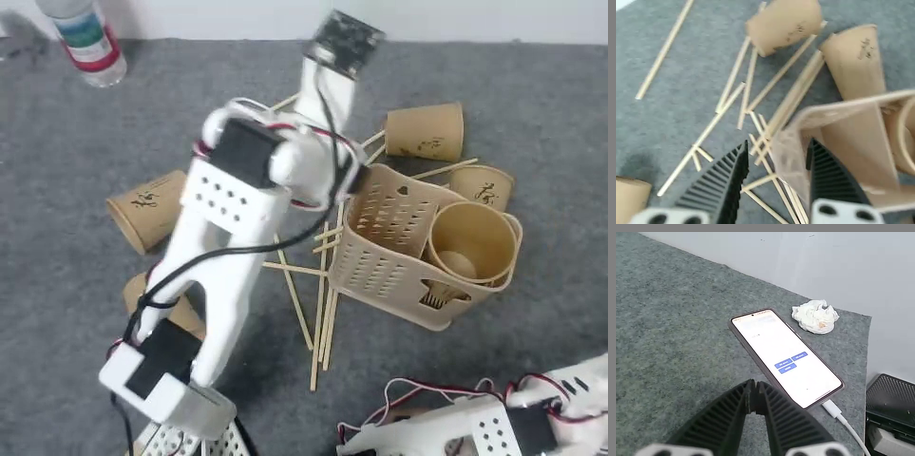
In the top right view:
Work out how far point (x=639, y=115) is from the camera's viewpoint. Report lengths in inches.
approximately 12 inches

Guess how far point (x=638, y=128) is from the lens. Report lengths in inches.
approximately 12 inches

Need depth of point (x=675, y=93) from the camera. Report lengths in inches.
approximately 13 inches

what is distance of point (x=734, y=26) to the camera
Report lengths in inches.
approximately 13 inches

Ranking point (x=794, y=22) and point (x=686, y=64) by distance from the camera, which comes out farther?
point (x=686, y=64)

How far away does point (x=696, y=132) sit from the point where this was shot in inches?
approximately 12 inches

